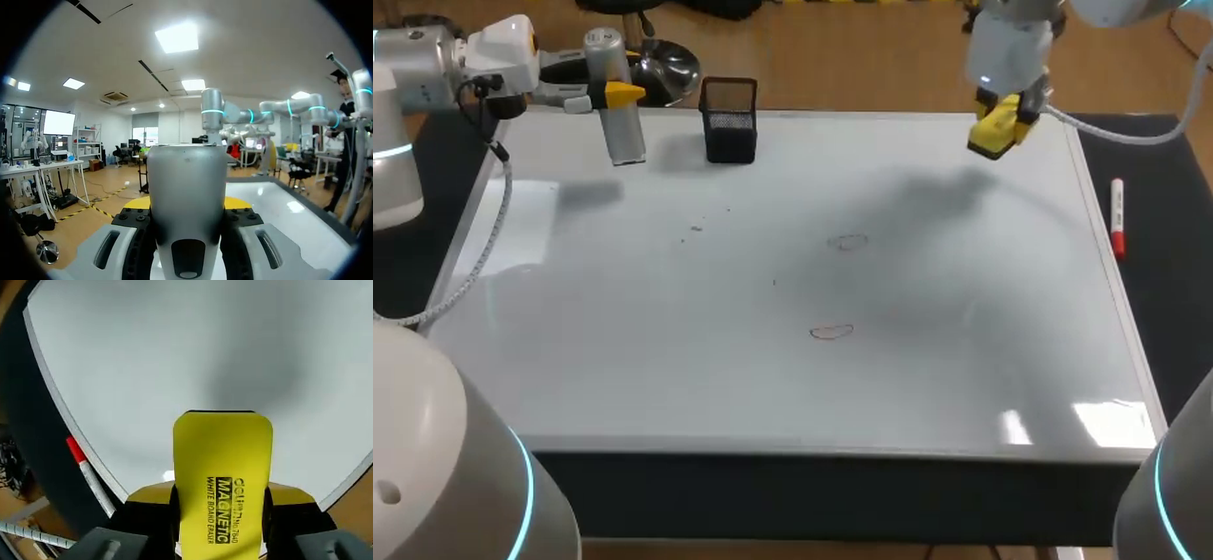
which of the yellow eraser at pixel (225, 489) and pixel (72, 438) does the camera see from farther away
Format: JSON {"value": "pixel (72, 438)"}
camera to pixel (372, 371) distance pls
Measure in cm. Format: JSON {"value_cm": 16.3}
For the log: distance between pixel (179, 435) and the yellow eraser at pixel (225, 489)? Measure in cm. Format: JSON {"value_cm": 3.3}
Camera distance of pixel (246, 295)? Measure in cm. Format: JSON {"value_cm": 18.6}
